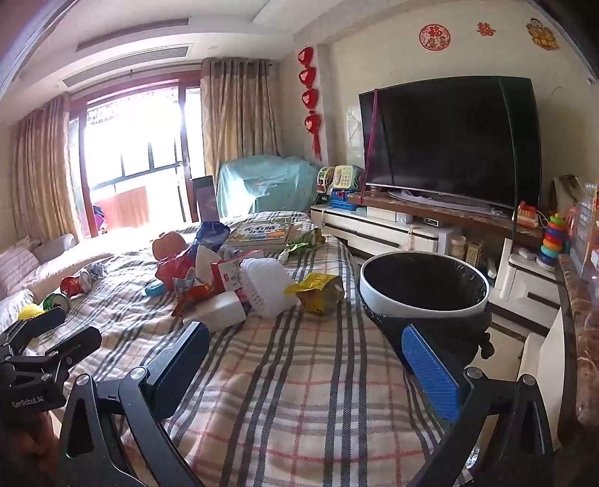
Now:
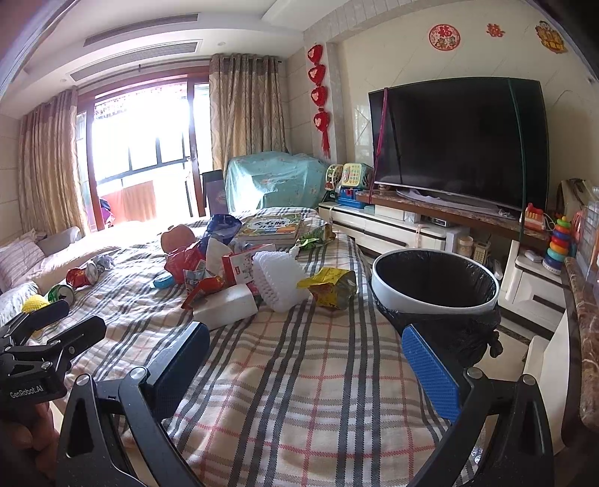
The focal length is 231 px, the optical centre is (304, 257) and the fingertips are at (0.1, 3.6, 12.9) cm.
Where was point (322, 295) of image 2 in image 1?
[310, 301]
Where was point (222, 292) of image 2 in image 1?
[211, 300]
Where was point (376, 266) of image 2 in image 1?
[364, 270]
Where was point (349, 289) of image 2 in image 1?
[336, 294]
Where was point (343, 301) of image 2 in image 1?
[331, 307]
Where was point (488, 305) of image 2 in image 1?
[478, 307]
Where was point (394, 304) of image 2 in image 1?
[382, 308]
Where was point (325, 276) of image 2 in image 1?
[311, 282]
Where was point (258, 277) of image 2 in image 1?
[246, 284]
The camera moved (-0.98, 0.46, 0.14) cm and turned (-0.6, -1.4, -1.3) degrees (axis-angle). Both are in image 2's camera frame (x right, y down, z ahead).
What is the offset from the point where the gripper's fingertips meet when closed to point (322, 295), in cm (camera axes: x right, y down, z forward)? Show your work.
Same point in image 1: (310, 301)
Lens distortion: small
With the camera's turn undone = (310, 301) rotated by (0.6, 1.4, 1.3) degrees = (315, 299)
Parallax in x = 315 − 322 = -7 px, too small to triangulate
Estimated depth ≈ 29.3 cm
Right of the camera = (x − centre x) × depth / focal length = (322 − 304) × 29.3 / 231 = 2.3 cm
Down from the camera = (y − centre y) × depth / focal length = (295 − 257) × 29.3 / 231 = 4.8 cm
From the fingertips = (right, down, depth) − fingertips = (2.3, 4.8, 29.3) − (0.1, 3.6, 12.9) = (2.2, 1.2, 16.4) cm
Between the fingers? no
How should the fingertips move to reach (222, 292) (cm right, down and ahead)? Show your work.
Same point in image 1: (211, 300)
Lens distortion: small
With the camera's turn undone = (211, 300) rotated by (0.6, 1.4, 1.3) degrees = (217, 295)
Parallax in x = 217 − 222 = -5 px, too small to triangulate
Estimated depth ≈ 29.5 cm
Right of the camera ≈ -11.0 cm
Down from the camera ≈ 4.8 cm
From the fingertips = (right, down, depth) − fingertips = (-11.0, 4.8, 29.5) − (0.1, 3.6, 12.9) = (-11.1, 1.2, 16.6) cm
Between the fingers? no
